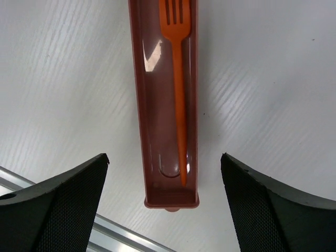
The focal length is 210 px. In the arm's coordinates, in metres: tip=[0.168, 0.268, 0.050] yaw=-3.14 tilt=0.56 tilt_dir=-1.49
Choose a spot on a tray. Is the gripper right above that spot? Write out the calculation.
Tray: at (149, 116)
Going straight down, the gripper lands at: (165, 137)
Gap right in the picture ~ -0.013 m
Gap up in the picture ~ 0.019 m
Picture right, in the arm's axes = (cos(yaw), sin(yaw)) = (cos(-3.14), sin(-3.14)) = (-1.000, -0.002)
Picture up, in the arm's axes = (-sin(yaw), cos(yaw)) = (0.002, -1.000)
Move = gap right * picture right + gap up * picture up = -0.013 * (-1.000, -0.002) + 0.019 * (0.002, -1.000) = (0.013, -0.019) m
New position = tip + move = (0.168, 0.268) + (0.013, -0.019) = (0.181, 0.249) m
Distance to move = sqrt(0.013**2 + (-0.019)**2) = 0.023 m
Lined up (within 0.02 m)? 0.023 >= 0.02, so no
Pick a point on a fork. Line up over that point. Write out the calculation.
Fork: at (178, 78)
Going straight down, the gripper lands at: (165, 137)
Gap right in the picture ~ 0.011 m
Gap up in the picture ~ 0.052 m
Picture right, in the arm's axes = (cos(yaw), sin(yaw)) = (cos(-3.14), sin(-3.14)) = (-1.000, -0.002)
Picture up, in the arm's axes = (-sin(yaw), cos(yaw)) = (0.002, -1.000)
Move = gap right * picture right + gap up * picture up = 0.011 * (-1.000, -0.002) + 0.052 * (0.002, -1.000) = (-0.011, -0.052) m
New position = tip + move = (0.168, 0.268) + (-0.011, -0.052) = (0.157, 0.216) m
Distance to move = sqrt((-0.011)**2 + (-0.052)**2) = 0.053 m
Lined up before the move (within 0.02 m)? 0.053 >= 0.02, so no
